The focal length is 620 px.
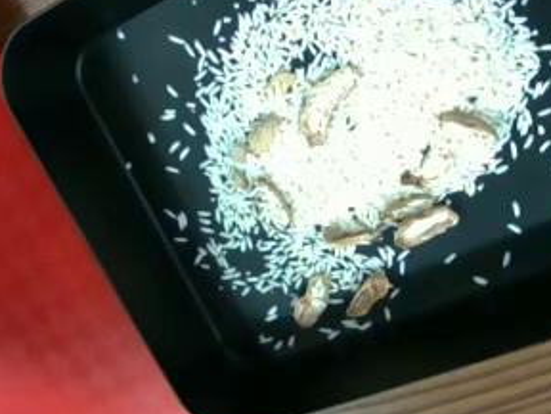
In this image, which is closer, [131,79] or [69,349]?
[131,79]

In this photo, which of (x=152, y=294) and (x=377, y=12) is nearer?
(x=377, y=12)

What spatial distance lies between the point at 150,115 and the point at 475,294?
0.161 metres

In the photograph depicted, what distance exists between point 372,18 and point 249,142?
7.1cm

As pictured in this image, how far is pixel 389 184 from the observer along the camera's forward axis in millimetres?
256

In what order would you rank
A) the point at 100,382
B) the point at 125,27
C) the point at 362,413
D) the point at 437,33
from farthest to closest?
the point at 100,382 > the point at 362,413 > the point at 125,27 > the point at 437,33

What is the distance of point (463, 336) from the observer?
10.02 inches

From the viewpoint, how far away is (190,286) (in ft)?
0.964

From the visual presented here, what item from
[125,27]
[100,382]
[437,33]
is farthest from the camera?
[100,382]

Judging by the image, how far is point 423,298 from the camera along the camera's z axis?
0.272m

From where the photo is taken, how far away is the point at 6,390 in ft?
1.107

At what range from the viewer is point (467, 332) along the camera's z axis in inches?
10.06

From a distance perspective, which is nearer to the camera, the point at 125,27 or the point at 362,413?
the point at 125,27

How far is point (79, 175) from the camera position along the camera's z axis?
0.852 ft

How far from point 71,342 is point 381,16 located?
0.218 metres

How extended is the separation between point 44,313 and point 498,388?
22.5 cm

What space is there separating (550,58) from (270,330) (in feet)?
0.548

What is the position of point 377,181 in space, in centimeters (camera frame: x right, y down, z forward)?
(4.3, -1.1, 25.6)

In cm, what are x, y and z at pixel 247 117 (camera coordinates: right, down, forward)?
(-1.1, -3.7, 26.2)

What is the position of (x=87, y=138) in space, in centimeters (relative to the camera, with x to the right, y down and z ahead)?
(-8.0, -2.9, 27.0)

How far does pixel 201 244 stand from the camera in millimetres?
286

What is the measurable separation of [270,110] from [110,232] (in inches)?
3.34

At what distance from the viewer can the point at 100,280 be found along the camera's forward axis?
0.997 feet
